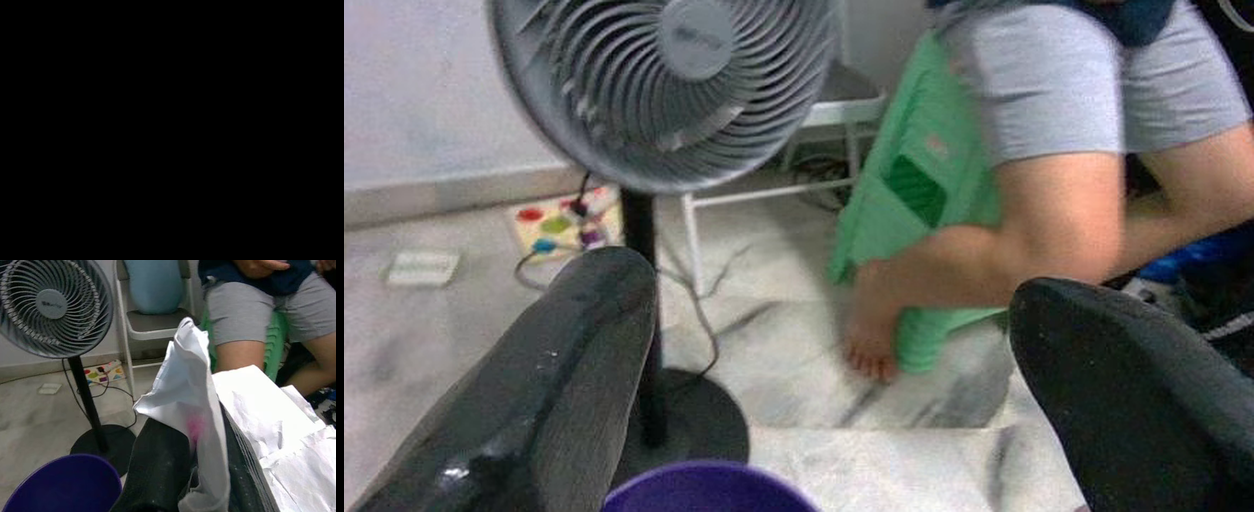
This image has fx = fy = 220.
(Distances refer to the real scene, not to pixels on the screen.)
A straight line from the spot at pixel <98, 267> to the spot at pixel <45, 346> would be 21.9 centimetres long.
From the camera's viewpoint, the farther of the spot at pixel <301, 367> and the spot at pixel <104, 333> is the spot at pixel <301, 367>.
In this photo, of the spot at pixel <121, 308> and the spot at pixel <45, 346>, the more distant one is the spot at pixel <121, 308>.
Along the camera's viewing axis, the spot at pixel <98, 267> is 48.7 centimetres out.
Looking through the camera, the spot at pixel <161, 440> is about 6.3 centimetres away.
